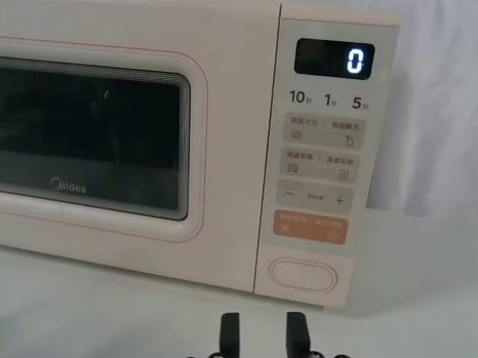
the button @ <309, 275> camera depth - 34.2 centimetres
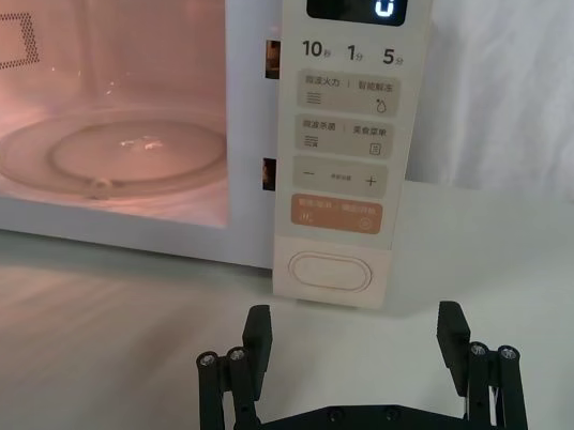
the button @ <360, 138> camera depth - 25.1 centimetres
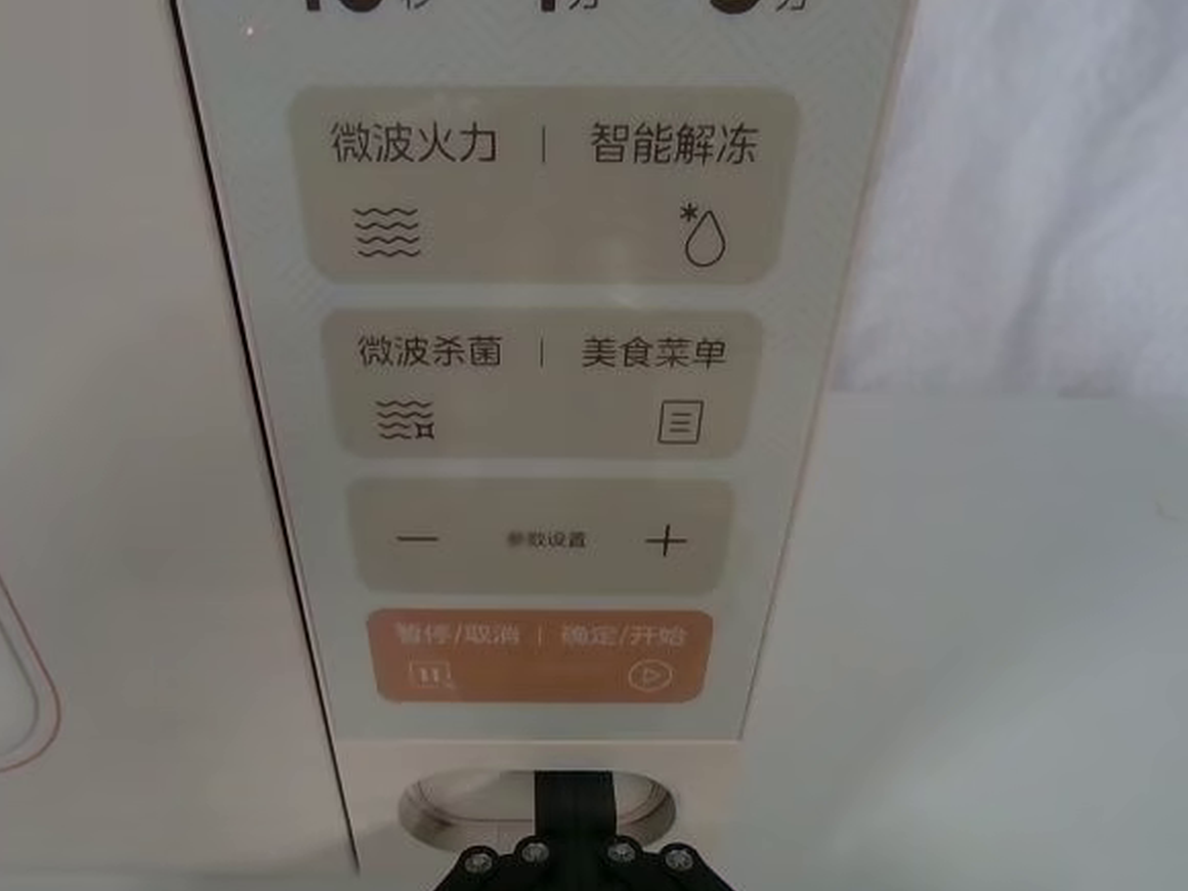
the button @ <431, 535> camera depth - 12.6 centimetres
